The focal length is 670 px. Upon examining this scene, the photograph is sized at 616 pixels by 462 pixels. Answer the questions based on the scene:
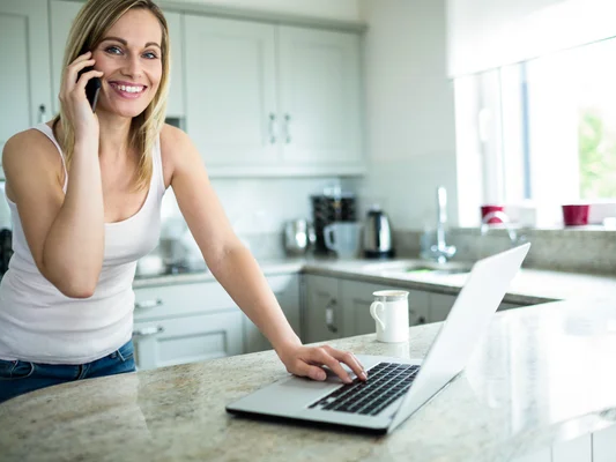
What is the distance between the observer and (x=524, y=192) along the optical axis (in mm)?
3047

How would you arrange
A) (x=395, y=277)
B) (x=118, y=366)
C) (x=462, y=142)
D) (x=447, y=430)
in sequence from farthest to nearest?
(x=462, y=142) → (x=395, y=277) → (x=118, y=366) → (x=447, y=430)

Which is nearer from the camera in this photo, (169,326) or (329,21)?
(169,326)

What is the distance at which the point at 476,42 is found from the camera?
2.94m

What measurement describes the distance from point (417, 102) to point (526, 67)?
0.56 metres

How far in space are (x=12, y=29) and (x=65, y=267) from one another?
200 cm

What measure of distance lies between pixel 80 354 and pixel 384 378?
674 mm

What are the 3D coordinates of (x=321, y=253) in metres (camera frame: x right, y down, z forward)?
(0.08, 0.12, 3.70)

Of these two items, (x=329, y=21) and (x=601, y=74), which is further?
(x=329, y=21)

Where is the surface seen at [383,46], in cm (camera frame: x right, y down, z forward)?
(39, -96, 353)

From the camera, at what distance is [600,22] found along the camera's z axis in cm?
240

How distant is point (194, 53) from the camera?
10.2ft

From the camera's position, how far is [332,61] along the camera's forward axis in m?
3.55

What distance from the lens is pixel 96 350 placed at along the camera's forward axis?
140cm

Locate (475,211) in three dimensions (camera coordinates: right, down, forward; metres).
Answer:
(0.78, -0.09, 3.15)

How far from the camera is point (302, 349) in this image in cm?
111

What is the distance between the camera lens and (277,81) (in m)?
3.36

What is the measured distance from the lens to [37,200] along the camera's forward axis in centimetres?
118

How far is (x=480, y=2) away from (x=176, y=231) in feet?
5.86

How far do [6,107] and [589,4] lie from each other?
2.30m

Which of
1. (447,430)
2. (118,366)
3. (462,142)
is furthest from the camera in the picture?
(462,142)

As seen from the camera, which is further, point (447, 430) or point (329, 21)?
point (329, 21)

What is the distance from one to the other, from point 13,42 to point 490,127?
2105 millimetres
